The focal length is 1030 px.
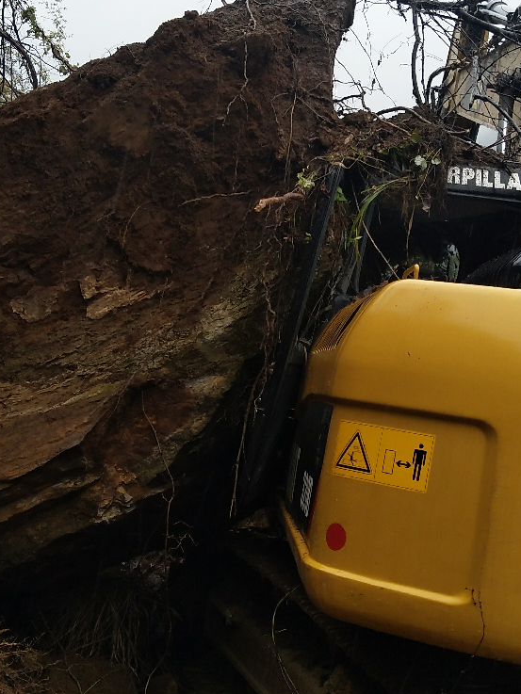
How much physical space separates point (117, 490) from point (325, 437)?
96cm

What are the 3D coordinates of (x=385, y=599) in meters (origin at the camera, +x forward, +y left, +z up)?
(2.40, -0.29, -0.59)

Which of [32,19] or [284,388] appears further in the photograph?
[32,19]

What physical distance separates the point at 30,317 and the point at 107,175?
0.62 metres

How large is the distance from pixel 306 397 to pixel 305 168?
879 millimetres

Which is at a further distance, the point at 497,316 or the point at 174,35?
the point at 174,35

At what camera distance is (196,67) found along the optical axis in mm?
3868

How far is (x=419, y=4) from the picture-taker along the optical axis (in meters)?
3.66

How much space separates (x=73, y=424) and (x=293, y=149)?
49.2 inches

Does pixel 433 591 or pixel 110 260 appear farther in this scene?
pixel 110 260

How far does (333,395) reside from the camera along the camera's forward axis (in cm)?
269

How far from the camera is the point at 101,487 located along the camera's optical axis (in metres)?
3.39

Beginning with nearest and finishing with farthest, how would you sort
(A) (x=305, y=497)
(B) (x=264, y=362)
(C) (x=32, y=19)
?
(A) (x=305, y=497), (B) (x=264, y=362), (C) (x=32, y=19)

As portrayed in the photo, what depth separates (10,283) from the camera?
3.75m

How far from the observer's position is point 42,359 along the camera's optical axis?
142 inches

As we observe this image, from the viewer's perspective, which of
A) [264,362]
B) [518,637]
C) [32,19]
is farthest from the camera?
[32,19]

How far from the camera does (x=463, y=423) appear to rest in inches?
92.5

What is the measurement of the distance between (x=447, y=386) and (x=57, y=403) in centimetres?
156

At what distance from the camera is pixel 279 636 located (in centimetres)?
357

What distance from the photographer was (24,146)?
153 inches

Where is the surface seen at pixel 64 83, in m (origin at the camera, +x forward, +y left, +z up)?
(3.93, 0.75, 1.01)

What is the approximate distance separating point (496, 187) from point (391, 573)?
1.69m

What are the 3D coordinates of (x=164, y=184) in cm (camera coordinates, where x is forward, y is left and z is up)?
(378, 35, 60)
